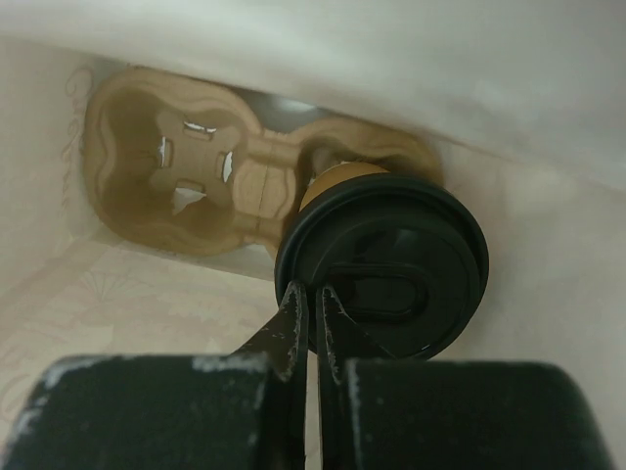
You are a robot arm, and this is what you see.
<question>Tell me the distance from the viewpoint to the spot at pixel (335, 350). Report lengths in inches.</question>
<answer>3.3 inches</answer>
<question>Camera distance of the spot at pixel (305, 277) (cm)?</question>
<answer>14.3 centimeters</answer>
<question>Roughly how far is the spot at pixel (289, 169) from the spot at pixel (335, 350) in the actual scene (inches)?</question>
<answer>6.0 inches</answer>
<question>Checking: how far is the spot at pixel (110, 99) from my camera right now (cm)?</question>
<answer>21.0 centimeters</answer>
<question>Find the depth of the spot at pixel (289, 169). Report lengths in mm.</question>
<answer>221 millimeters</answer>
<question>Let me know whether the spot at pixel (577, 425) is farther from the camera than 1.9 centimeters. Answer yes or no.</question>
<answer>yes</answer>
